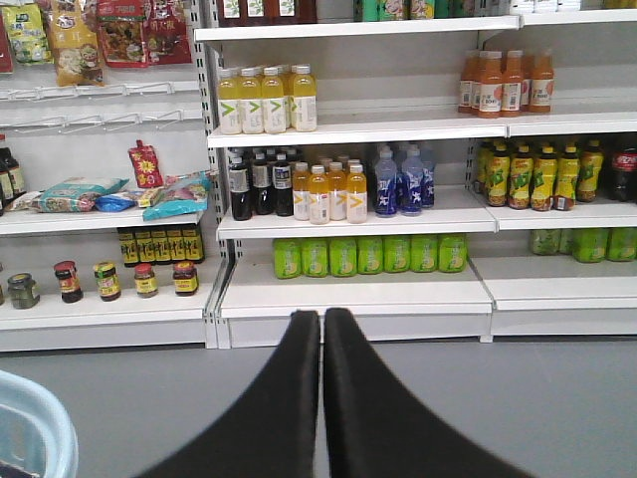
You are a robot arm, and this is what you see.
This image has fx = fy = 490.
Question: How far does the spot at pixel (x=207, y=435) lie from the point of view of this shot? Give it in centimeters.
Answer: It's 6.6 cm away.

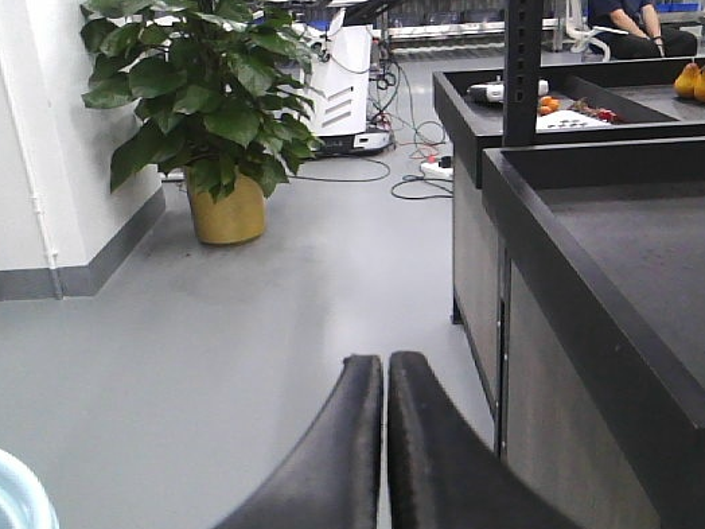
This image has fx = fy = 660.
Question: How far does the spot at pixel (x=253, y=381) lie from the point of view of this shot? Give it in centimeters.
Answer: It's 187.5 cm away.

